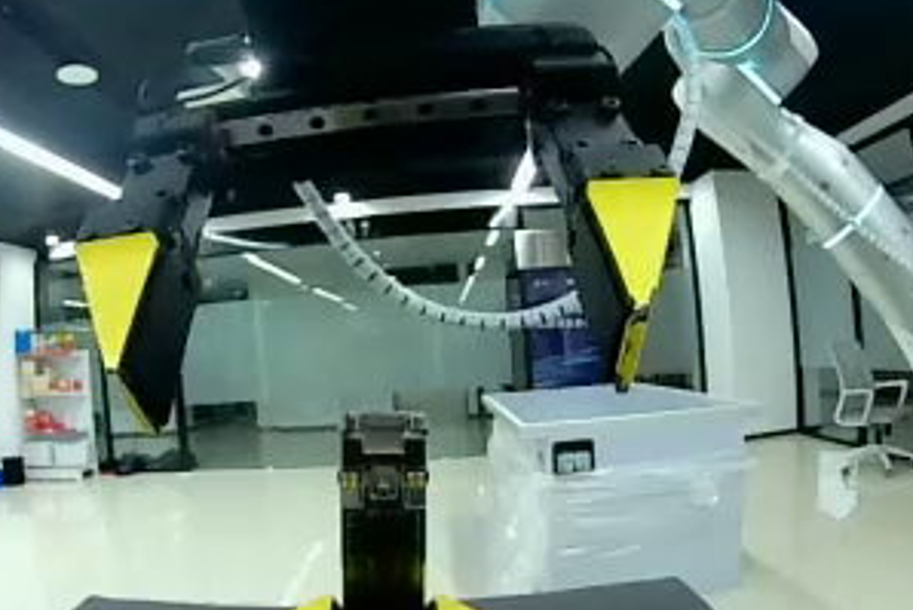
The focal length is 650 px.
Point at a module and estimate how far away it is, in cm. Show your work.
Location: (387, 516)
Endpoints: (341, 565), (424, 565)
Span in the image = 424 − 341 = 83 px
True span ≈ 1.4 cm
Depth = focal length × true span / span in the image = 650 × 1.4 / 83 = 11.0 cm
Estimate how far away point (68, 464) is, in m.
5.594
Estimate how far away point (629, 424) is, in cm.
227.3
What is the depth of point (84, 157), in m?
4.093
